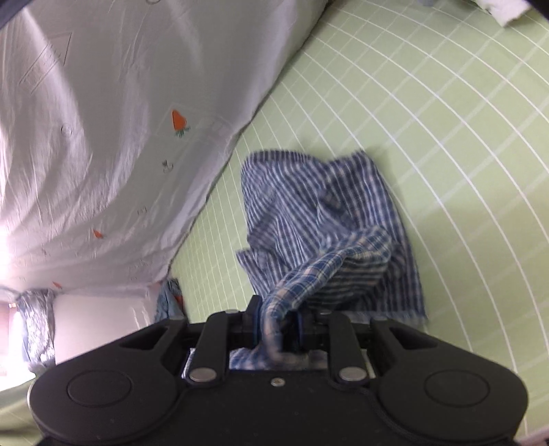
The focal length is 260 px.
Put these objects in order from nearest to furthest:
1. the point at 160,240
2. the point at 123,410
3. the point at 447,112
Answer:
1. the point at 123,410
2. the point at 447,112
3. the point at 160,240

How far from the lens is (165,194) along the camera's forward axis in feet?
2.085

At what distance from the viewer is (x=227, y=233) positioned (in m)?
0.556

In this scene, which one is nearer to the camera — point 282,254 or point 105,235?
point 282,254

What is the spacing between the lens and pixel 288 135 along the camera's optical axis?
406 millimetres

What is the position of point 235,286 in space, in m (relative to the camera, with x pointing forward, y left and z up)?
(0.518, 0.091, -0.099)

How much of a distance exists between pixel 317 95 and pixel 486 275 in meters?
0.340

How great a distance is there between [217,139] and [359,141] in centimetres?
36.3

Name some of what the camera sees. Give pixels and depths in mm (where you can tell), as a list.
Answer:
- sheet [446,137]: 205 mm
- white cloth [504,10]

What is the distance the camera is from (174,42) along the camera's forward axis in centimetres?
29.1

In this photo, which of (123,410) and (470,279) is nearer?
(123,410)

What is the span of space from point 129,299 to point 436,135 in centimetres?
123.5

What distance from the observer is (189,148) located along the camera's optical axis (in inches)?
20.83

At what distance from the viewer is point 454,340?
190mm

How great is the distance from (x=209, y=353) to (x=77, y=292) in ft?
4.070

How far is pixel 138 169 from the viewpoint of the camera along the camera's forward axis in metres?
0.495

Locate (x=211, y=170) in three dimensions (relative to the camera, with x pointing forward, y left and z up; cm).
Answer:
(61.0, 17.1, 17.0)

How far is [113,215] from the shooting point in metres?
0.600
